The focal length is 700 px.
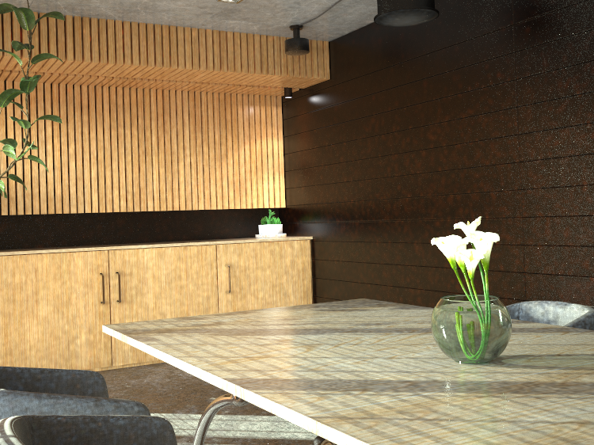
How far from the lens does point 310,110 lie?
836 centimetres

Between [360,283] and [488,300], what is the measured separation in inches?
198

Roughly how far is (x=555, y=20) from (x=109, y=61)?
13.1 feet

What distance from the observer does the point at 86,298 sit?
279 inches

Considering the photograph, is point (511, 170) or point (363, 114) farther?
point (363, 114)

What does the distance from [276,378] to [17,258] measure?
5007 mm

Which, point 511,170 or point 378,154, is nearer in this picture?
point 511,170

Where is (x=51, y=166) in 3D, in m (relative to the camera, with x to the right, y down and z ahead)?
(-2.66, -0.61, 7.49)

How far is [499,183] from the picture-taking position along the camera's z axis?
231 inches

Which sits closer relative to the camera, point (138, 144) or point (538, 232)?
point (538, 232)

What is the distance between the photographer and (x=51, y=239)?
25.2 ft

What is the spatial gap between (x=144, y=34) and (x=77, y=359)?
10.9 feet

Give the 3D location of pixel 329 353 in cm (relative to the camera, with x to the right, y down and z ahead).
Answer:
(13, 54, 294)

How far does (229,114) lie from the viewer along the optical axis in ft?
28.1

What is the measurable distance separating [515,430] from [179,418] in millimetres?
3921

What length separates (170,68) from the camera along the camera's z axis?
7.04 m

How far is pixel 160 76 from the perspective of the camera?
739 centimetres

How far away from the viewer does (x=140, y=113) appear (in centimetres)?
801

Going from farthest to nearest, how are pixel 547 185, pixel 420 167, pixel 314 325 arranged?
pixel 420 167
pixel 547 185
pixel 314 325

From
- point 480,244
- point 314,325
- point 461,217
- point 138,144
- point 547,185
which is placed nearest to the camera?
point 480,244

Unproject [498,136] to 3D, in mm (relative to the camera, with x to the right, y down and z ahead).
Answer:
(1655, -709, 5859)

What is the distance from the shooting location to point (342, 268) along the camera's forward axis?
7906 millimetres

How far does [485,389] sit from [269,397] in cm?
69
